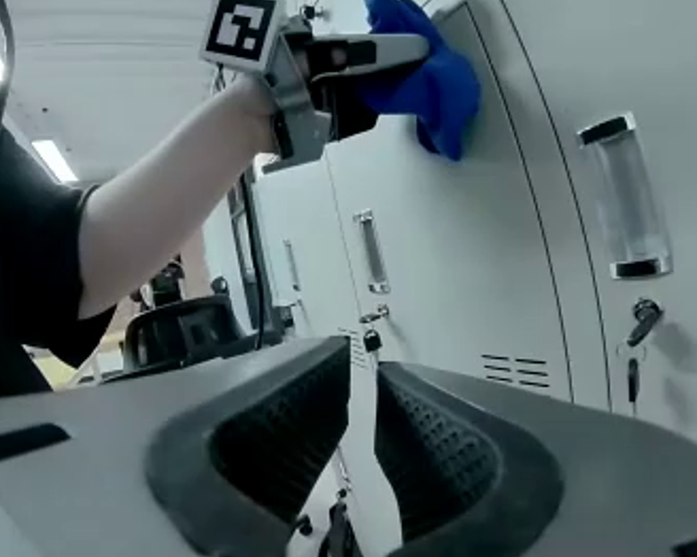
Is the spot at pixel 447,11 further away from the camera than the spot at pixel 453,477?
Yes.
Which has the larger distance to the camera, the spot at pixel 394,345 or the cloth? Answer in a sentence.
The spot at pixel 394,345, it's more distant.
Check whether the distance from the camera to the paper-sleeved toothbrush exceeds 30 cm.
I can't spot any paper-sleeved toothbrush.
